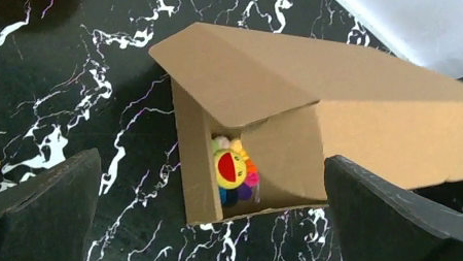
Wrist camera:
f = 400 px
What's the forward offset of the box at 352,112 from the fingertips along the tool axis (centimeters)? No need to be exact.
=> 7 cm
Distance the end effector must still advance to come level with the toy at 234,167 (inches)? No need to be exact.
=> 5 in
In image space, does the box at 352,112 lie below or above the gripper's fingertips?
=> above
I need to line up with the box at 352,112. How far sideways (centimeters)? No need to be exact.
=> right by 8 cm
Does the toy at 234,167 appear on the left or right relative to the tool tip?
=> right
